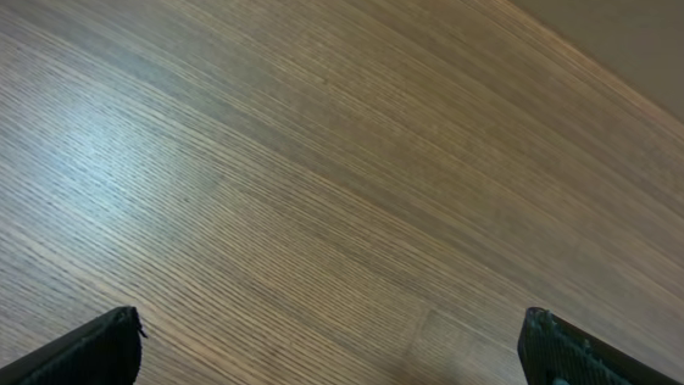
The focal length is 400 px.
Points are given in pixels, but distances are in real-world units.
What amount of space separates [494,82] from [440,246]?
0.153 m

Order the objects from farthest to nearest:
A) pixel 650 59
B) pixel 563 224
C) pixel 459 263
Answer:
1. pixel 650 59
2. pixel 563 224
3. pixel 459 263

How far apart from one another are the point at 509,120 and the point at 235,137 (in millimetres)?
221

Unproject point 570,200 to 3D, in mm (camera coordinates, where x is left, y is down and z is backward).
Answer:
(-186, 6, -325)

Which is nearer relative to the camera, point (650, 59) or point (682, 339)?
point (682, 339)

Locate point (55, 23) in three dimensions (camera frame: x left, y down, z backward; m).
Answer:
(0.189, -0.111, -0.252)

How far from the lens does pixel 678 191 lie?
35.9 centimetres

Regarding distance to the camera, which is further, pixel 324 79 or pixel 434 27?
pixel 434 27

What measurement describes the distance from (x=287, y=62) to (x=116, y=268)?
0.585 ft

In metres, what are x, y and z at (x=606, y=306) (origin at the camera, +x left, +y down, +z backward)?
(-0.204, 0.088, -0.308)

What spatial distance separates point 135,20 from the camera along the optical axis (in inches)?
10.52

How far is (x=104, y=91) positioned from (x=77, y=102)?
0.056ft

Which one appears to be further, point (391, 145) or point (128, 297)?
point (391, 145)

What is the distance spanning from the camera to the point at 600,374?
6.9cm

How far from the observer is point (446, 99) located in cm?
31.8

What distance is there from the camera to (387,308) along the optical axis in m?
0.263

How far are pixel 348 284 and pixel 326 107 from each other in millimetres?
126

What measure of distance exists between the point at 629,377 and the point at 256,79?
0.264m

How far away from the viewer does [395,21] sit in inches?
12.78

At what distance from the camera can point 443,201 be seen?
294 millimetres

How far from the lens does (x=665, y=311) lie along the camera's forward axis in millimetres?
322

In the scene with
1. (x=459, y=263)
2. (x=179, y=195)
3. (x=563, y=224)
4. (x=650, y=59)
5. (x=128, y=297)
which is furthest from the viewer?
(x=650, y=59)

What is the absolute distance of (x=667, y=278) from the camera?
13.03 inches
